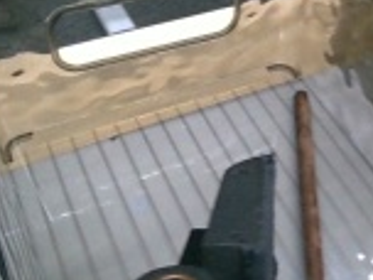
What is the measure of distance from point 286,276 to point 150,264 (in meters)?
0.053

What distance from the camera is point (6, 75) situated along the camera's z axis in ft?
0.777

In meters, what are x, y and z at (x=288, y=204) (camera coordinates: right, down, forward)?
(0.045, 0.029, 0.230)

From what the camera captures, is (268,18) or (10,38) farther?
(268,18)

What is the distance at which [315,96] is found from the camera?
0.273 metres

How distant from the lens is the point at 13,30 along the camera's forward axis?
0.737 feet

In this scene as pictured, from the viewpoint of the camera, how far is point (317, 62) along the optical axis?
0.265 metres

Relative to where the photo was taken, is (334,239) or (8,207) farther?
(334,239)

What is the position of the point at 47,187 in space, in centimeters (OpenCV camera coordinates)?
(-5.7, 2.1, 24.1)

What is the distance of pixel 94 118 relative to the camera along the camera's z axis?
263 millimetres

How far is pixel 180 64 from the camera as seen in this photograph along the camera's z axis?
0.870 feet

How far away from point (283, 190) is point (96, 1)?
0.362ft

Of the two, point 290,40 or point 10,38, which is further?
point 290,40

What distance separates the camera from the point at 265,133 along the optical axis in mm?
257

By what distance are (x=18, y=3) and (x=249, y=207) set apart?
163 millimetres

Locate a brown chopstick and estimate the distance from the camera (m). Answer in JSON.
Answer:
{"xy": [312, 241], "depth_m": 0.212}

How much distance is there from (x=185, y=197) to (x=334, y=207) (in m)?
0.066

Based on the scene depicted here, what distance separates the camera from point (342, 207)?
0.227 meters
